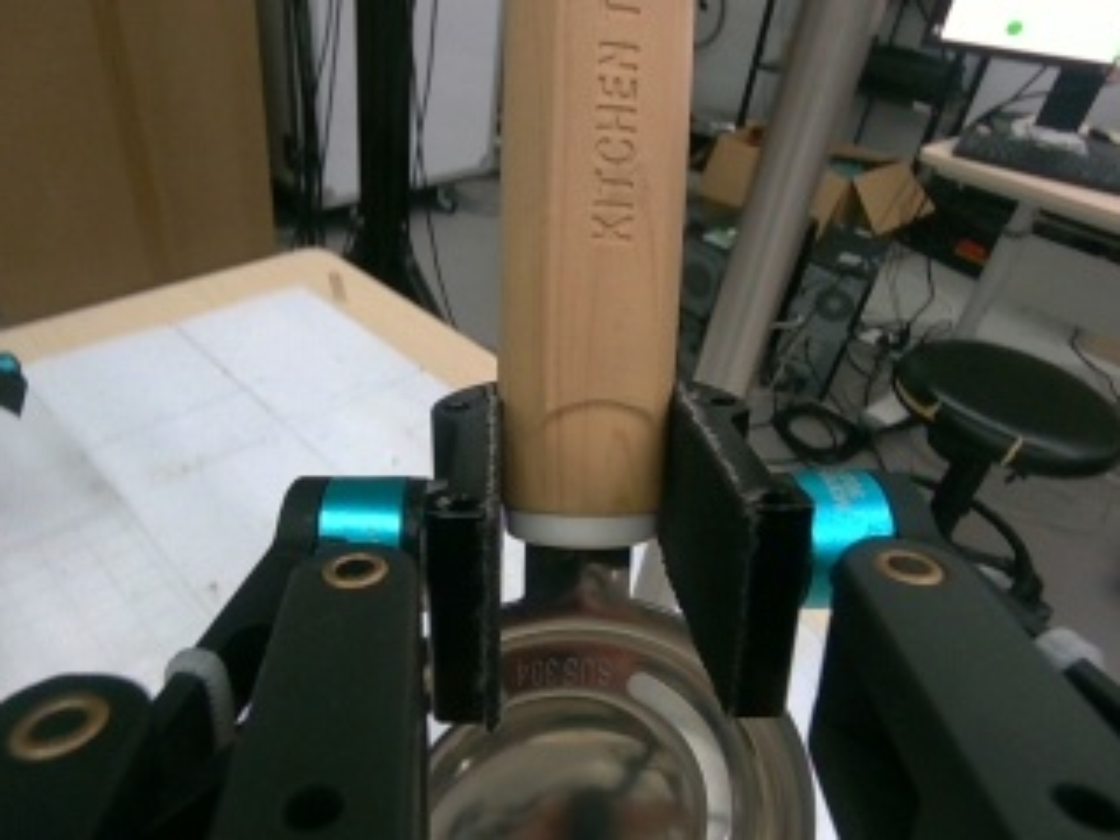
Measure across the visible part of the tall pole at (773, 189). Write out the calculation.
True size ≈ 1.5 cm
Edge pixels: (752, 183), (809, 201)
Apparent size = √((809 - 752)² + (201 - 183)²) = 60 px
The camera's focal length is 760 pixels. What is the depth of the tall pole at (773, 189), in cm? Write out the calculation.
Distance = focal length × true size / apparent size = 760 × 1.5 / 60 = 19.0 cm
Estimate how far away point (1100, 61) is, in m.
1.381
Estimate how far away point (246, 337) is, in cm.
66.9
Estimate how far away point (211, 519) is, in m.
0.490
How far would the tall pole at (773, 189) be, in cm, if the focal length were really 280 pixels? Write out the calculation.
Distance = focal length × true size / apparent size = 280 × 1.5 / 60 = 7.0 cm
